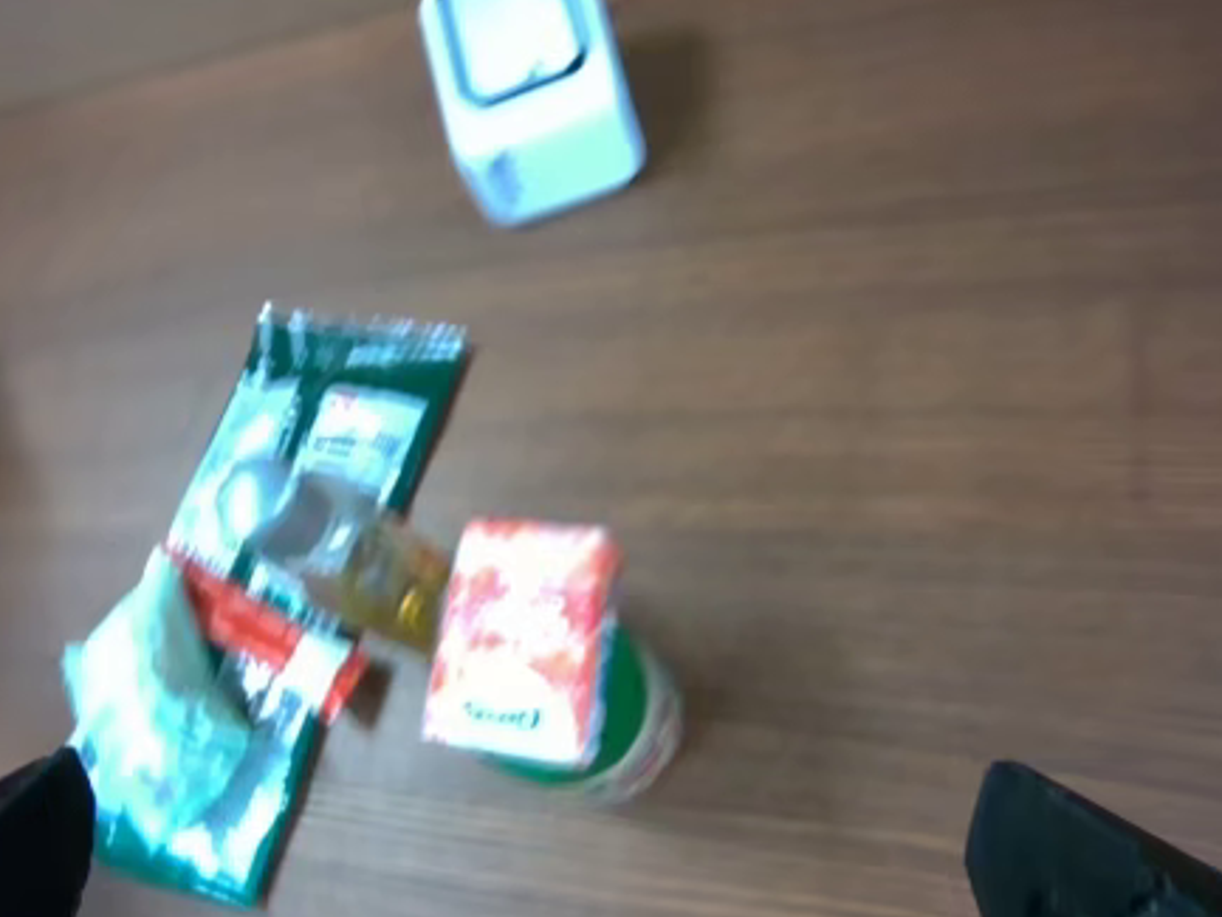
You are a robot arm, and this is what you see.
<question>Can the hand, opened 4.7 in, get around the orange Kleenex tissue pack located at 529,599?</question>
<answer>yes</answer>
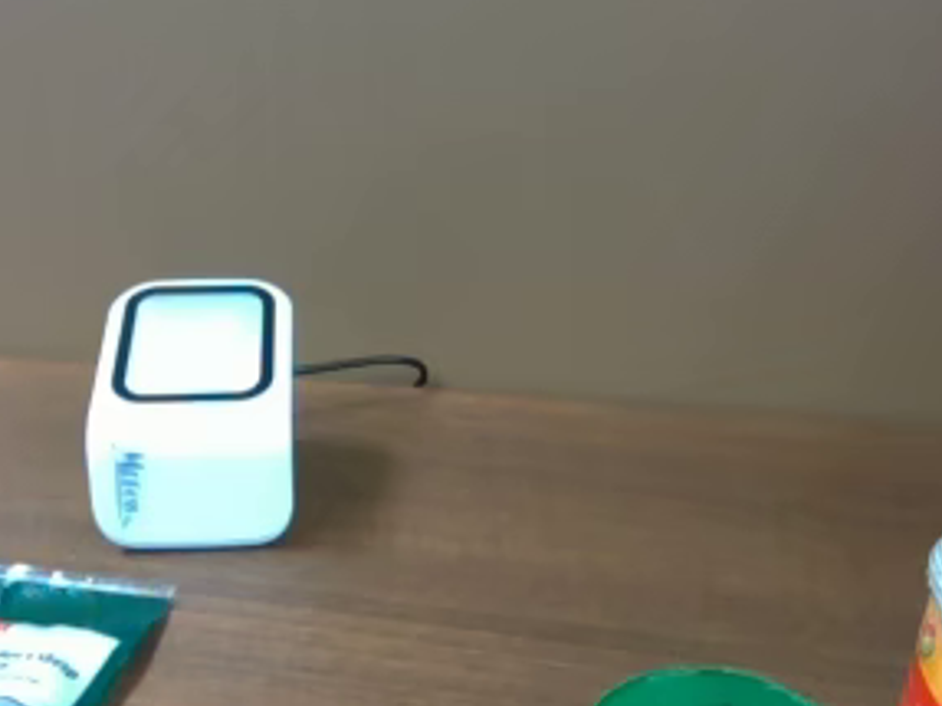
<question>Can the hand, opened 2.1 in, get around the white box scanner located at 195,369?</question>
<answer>no</answer>
